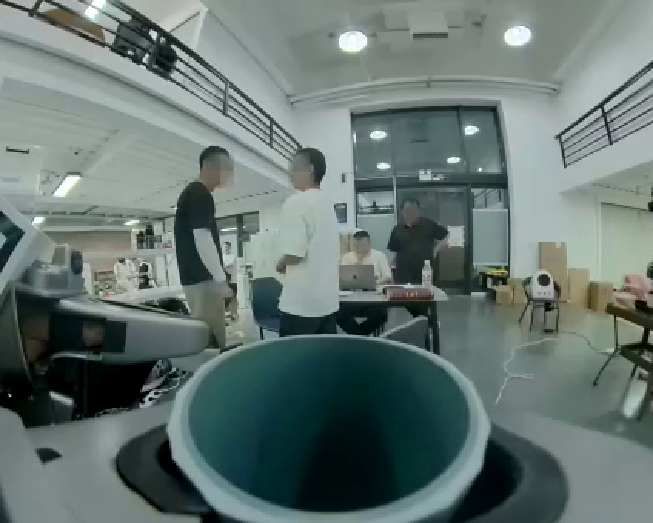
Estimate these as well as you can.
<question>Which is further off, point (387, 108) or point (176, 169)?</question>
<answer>Point (387, 108), it's more distant.</answer>
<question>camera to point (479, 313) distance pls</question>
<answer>Estimated at 3.35 m.</answer>
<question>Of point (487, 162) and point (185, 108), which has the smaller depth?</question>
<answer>The nearer one is point (185, 108).</answer>
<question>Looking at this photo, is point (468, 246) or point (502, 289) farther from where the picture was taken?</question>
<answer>Point (468, 246), it's more distant.</answer>
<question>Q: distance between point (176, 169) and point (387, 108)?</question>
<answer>That's roughly 4.70 m.</answer>
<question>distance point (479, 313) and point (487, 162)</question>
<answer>It's about 3.47 m.</answer>
